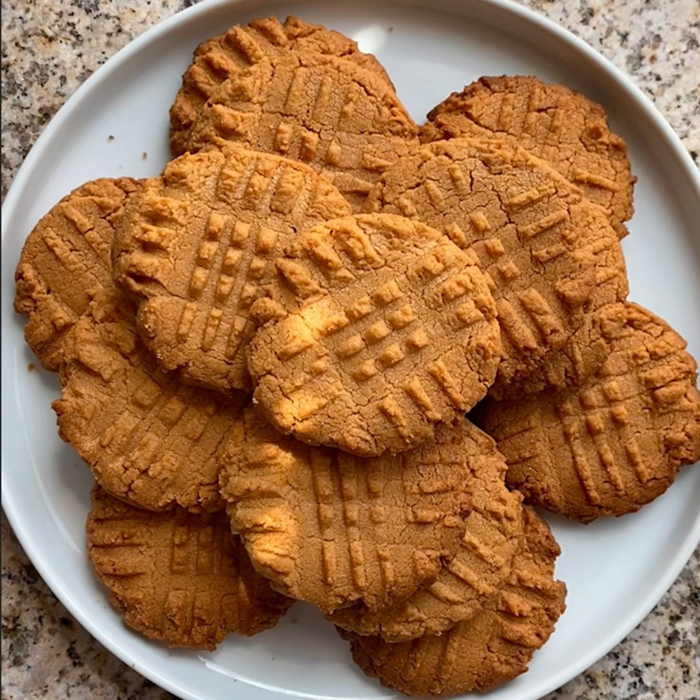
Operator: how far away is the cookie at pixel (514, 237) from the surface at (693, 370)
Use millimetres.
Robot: Roughly 79 mm
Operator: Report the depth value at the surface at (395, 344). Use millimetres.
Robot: Roughly 352 mm
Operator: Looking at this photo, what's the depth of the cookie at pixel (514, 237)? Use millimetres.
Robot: Roughly 366 mm
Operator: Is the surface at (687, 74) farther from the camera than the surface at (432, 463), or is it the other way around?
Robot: The surface at (687, 74)
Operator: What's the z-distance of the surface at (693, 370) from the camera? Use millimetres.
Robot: Roughly 395 mm
